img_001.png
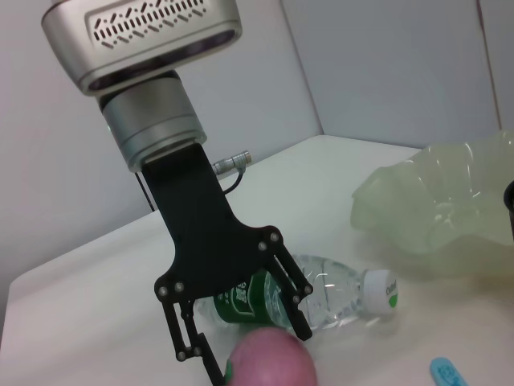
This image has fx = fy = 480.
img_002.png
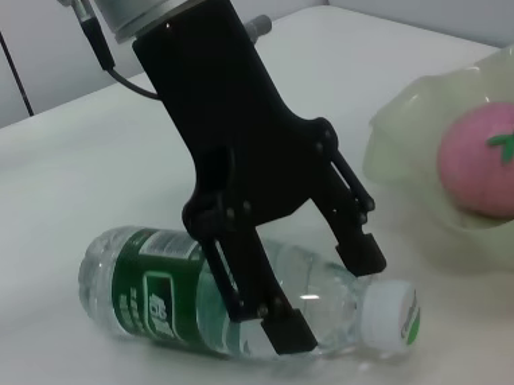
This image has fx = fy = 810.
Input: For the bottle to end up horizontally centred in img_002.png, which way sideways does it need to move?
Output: right
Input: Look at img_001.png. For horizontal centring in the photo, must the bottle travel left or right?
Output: left
